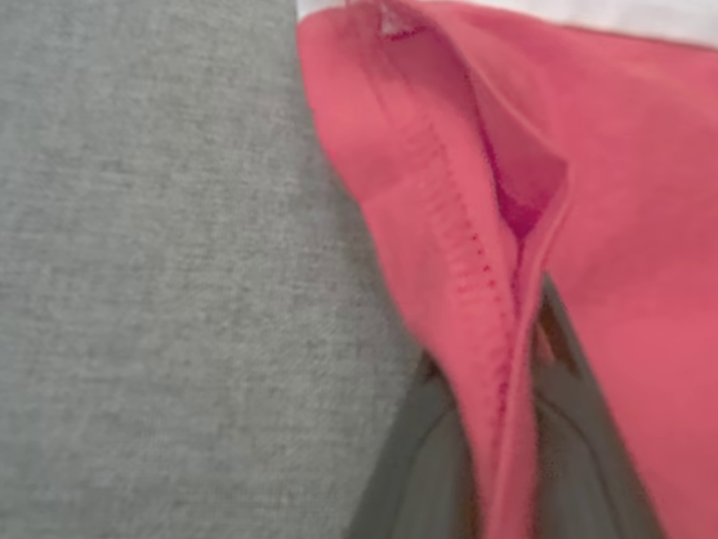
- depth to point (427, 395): 7.8 centimeters
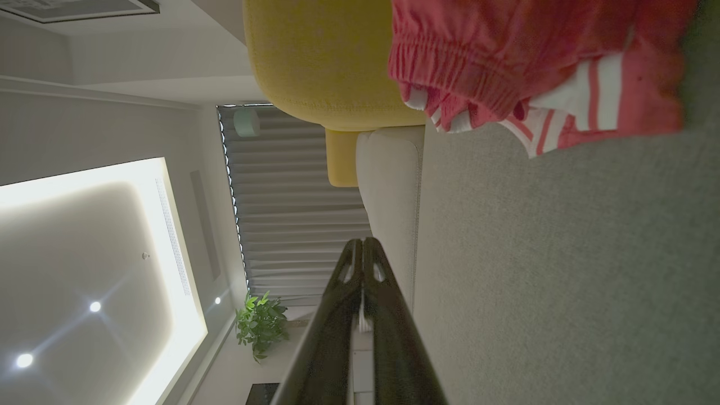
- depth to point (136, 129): 251.6 centimeters
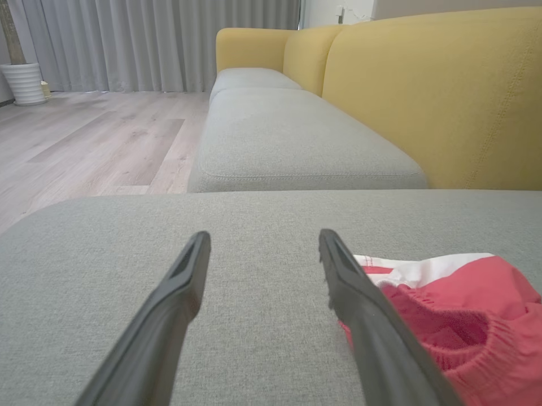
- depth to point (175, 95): 324.8 centimeters
